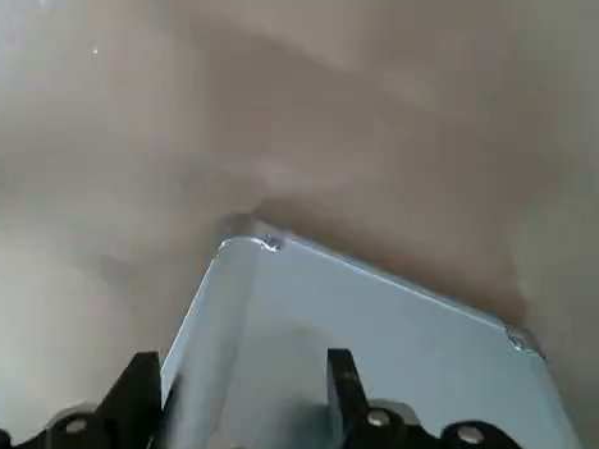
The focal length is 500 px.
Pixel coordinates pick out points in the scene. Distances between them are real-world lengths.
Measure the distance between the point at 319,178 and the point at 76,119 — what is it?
0.355ft

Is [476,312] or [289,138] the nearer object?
[289,138]

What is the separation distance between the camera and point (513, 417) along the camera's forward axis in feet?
0.62

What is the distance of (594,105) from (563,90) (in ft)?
0.04

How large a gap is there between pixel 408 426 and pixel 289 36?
135mm

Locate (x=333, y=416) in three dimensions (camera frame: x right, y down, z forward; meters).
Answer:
(0.008, 0.049, 0.129)

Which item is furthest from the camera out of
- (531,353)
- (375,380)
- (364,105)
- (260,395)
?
(531,353)

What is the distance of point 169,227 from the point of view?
236 millimetres

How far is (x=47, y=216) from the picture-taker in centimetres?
23.9

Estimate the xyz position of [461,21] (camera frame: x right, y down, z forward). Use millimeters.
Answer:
(57, -72, 173)

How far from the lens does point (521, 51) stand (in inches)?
6.98

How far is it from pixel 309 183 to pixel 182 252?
2.96 inches

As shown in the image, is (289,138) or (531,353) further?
(531,353)

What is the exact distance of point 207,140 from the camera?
207mm

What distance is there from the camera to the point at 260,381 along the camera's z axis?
0.499 feet

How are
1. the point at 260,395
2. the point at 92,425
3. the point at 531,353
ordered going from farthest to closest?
1. the point at 531,353
2. the point at 260,395
3. the point at 92,425

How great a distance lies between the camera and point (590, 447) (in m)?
0.30

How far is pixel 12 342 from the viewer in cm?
29.7

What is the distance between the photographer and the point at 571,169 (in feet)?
0.66

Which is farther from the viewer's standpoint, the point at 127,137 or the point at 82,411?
the point at 127,137

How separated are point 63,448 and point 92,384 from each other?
238 mm

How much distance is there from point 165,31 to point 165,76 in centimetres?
1.8

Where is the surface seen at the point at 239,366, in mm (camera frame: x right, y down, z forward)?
(-18, 43, 153)
